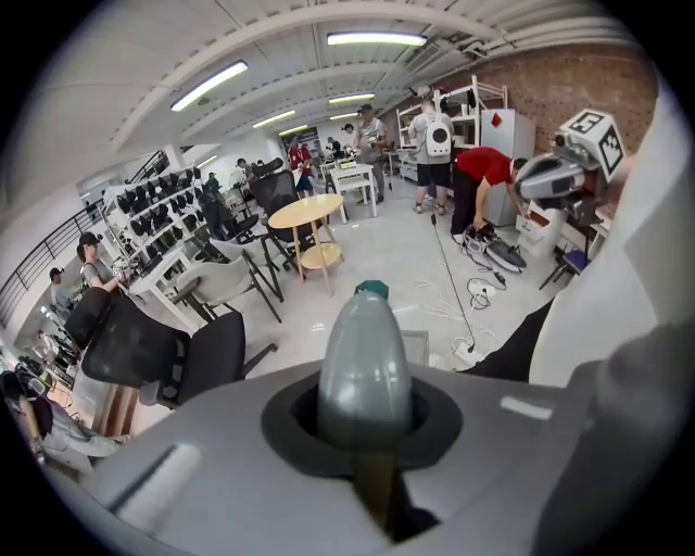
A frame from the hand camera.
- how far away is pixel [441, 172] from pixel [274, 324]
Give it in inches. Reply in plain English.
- The direct distance between pixel [274, 324] and pixel [441, 172] works out to 104.2 inches.
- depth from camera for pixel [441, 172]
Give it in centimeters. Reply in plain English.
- The camera is separated from pixel [441, 172] by 181.5 centimeters.
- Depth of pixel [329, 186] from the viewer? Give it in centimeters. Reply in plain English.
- Seen from the camera, pixel [329, 186] lies at a depth of 225.2 centimeters.
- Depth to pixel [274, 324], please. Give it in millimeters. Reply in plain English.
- From where the picture was taken, pixel [274, 324] is about 1306 millimeters away.
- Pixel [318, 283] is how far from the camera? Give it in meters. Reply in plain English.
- Relative to the camera, pixel [318, 283] sits at a depth of 1.587 meters.
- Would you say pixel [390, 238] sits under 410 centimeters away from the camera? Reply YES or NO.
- YES
